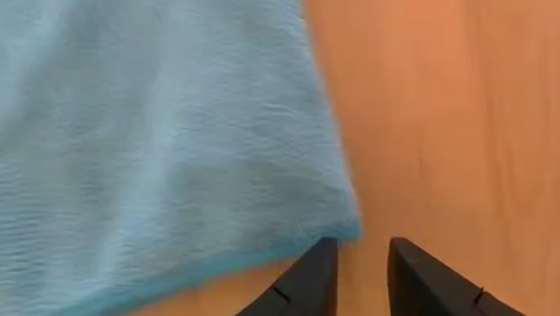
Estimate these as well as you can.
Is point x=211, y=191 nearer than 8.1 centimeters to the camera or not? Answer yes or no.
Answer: no
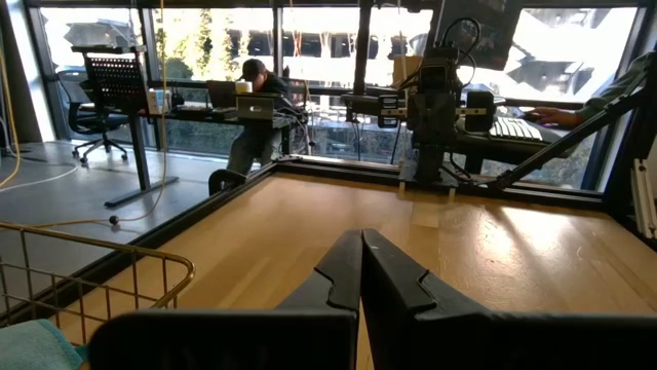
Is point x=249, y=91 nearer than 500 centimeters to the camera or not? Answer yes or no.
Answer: yes
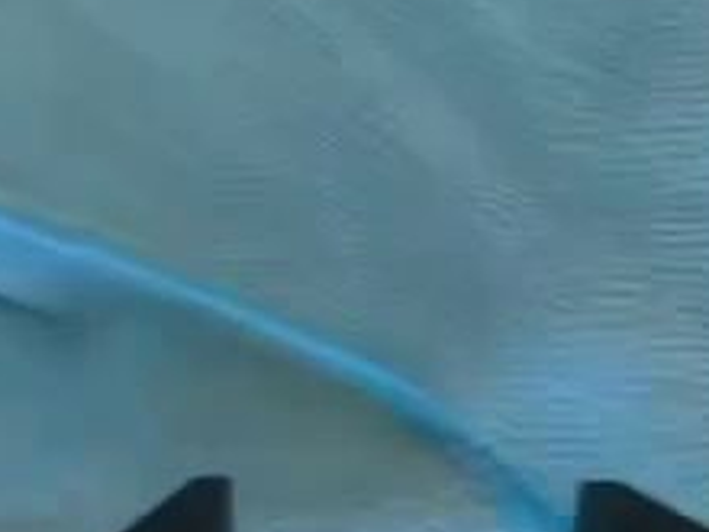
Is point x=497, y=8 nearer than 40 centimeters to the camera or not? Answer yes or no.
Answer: yes
